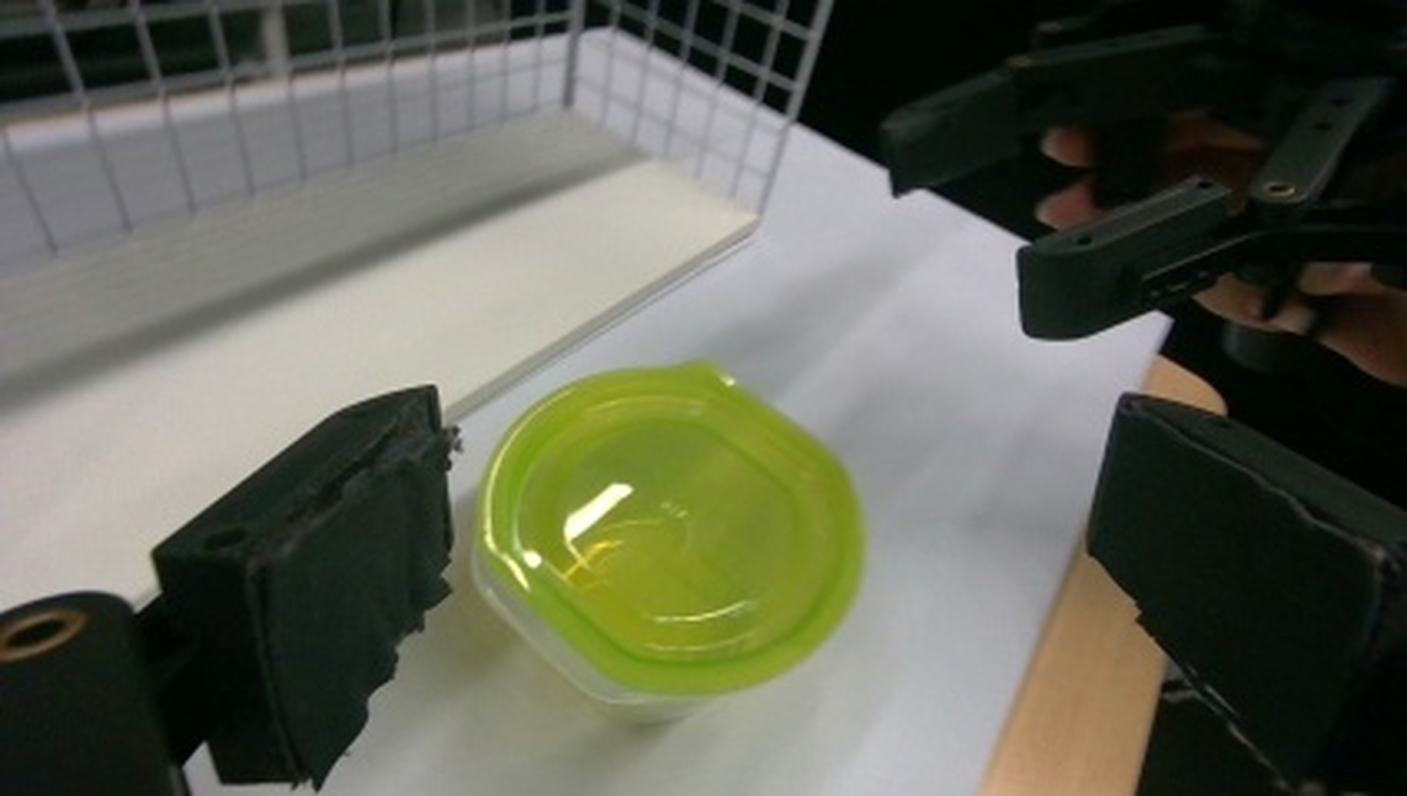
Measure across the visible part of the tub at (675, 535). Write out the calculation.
True size ≈ 9.8 cm
Edge pixels: (534, 404), (794, 664)
Apparent size = √((794 - 534)² + (664 - 404)²) = 368 px
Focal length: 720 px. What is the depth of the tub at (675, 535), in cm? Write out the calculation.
Distance = focal length · true size / apparent size = 720 · 9.8 / 368 = 19.2 cm
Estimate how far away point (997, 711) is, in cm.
24.2
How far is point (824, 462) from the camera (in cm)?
21.8
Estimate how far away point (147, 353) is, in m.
0.248
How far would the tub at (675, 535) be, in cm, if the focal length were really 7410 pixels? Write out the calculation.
Distance = focal length · true size / apparent size = 7410 · 9.8 / 368 = 197.3 cm
